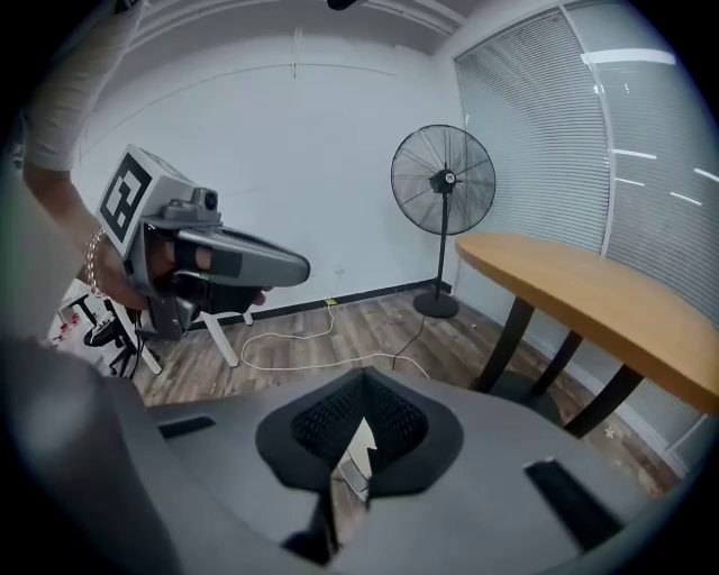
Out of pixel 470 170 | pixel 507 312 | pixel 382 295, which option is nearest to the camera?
pixel 470 170

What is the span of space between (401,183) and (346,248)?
28.60 inches

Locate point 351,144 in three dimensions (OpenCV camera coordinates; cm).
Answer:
(-8.2, -119.3, 119.0)

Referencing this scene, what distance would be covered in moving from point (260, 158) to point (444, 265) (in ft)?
6.73

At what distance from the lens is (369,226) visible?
1517 millimetres

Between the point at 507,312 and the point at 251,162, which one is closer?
the point at 251,162

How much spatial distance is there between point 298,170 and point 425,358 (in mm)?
1694

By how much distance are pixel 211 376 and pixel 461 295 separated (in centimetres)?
231.6

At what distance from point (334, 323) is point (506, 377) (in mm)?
1303

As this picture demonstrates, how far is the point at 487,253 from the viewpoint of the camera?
0.33 metres

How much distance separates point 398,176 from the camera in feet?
3.64

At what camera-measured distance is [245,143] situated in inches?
37.35

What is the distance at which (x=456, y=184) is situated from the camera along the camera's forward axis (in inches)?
42.21

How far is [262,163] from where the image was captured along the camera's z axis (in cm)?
105.9

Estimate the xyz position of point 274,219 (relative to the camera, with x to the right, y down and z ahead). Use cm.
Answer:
(-70.7, -54.4, 126.0)

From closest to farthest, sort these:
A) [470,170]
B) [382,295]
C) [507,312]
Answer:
[470,170], [507,312], [382,295]

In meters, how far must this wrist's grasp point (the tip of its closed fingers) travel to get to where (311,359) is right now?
1.11

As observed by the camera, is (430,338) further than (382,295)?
No

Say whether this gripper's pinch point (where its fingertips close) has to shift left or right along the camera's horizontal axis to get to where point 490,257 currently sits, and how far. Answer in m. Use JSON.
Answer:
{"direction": "right", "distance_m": 0.277}

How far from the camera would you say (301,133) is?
3.443 ft

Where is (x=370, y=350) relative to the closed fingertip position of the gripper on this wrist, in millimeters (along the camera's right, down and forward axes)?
(72, 398, 1021)

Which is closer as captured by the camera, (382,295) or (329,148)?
(329,148)

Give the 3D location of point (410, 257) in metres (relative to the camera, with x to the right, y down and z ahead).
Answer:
(0.535, -0.300, 1.771)

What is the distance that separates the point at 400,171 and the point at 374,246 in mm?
709

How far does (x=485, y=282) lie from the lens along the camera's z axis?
134.7cm

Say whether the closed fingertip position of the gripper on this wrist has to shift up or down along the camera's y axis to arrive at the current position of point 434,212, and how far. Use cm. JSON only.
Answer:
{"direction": "up", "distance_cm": 62.8}

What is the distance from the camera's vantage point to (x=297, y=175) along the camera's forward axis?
1.18 m
